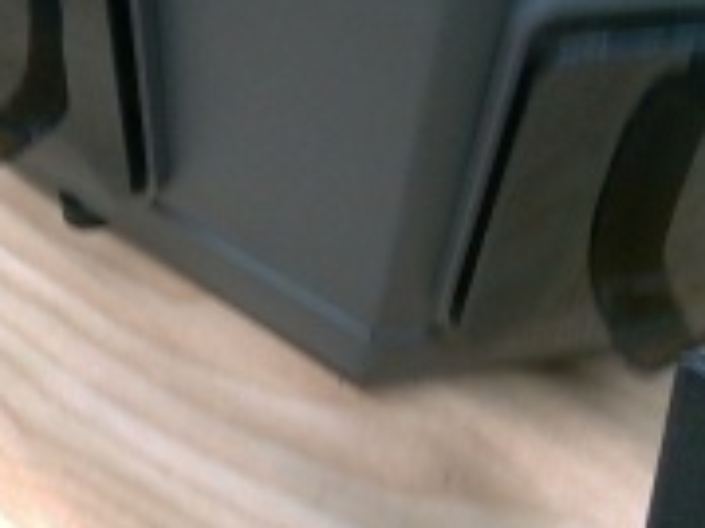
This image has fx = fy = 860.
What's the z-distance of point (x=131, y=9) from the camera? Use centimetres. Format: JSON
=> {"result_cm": 15.5}
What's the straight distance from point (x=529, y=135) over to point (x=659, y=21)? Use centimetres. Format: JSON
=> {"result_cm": 2.2}
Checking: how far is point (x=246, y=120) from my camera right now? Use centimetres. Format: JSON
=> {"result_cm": 16.0}
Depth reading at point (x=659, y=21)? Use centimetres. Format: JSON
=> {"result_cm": 12.9}
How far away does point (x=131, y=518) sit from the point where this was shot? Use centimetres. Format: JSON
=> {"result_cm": 16.5}
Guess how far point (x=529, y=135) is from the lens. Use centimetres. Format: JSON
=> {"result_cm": 13.5}
